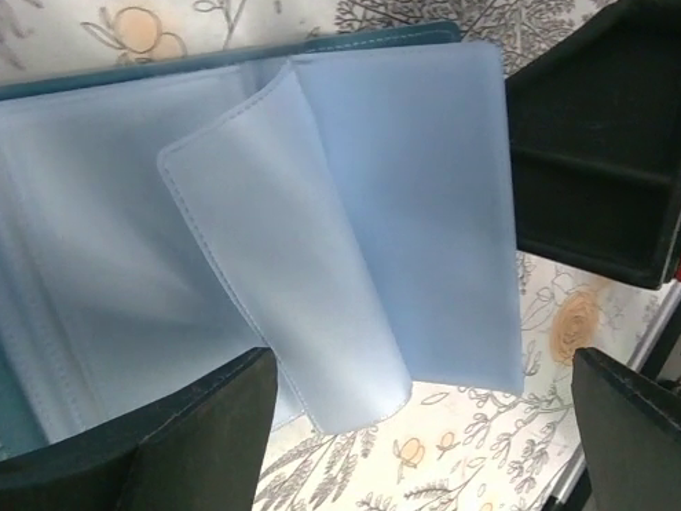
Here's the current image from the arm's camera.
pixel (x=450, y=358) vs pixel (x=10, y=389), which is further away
pixel (x=450, y=358)

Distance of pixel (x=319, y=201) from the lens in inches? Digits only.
5.9

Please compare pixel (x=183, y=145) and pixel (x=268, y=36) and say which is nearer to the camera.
pixel (x=183, y=145)

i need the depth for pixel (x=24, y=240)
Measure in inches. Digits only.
5.5

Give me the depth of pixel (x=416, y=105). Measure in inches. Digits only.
5.5

